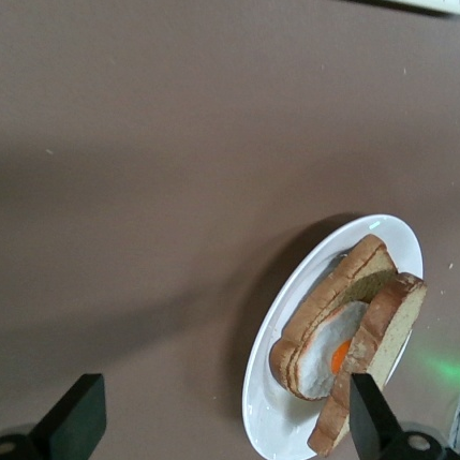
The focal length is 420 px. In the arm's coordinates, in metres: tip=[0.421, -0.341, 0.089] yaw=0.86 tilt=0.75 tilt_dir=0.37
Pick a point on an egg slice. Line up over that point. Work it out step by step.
Egg slice: at (323, 355)
Where the gripper would land: (125, 285)
Error right in the image ≈ 0.134 m
Error up in the image ≈ -0.105 m
Image right, in the arm's axes = (cos(yaw), sin(yaw)) = (cos(0.86), sin(0.86)) = (0.652, 0.758)
Image up, in the arm's axes = (-sin(yaw), cos(yaw)) = (-0.758, 0.652)
Move = error right * image right + error up * image up = 0.134 * (0.652, 0.758) + (-0.105) * (-0.758, 0.652) = (0.167, 0.033) m
Target = tip + move = (0.421, -0.341) + (0.167, 0.033) = (0.588, -0.308) m
Distance to move = sqrt(0.167^2 + 0.033^2) = 0.170 m
Lined up before the move (within 0.02 m)? 0.170 >= 0.02, so no
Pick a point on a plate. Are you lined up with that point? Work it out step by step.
Plate: at (280, 419)
Where the gripper would land: (125, 285)
Error right in the image ≈ 0.101 m
Error up in the image ≈ -0.164 m
Image right, in the arm's axes = (cos(yaw), sin(yaw)) = (cos(0.86), sin(0.86)) = (0.652, 0.758)
Image up, in the arm's axes = (-sin(yaw), cos(yaw)) = (-0.758, 0.652)
Move = error right * image right + error up * image up = 0.101 * (0.652, 0.758) + (-0.164) * (-0.758, 0.652) = (0.190, -0.030) m
Target = tip + move = (0.421, -0.341) + (0.190, -0.030) = (0.611, -0.371) m
Distance to move = sqrt(0.190^2 + (-0.030)^2) = 0.192 m
Lined up (within 0.02 m)? 0.192 >= 0.02, so no
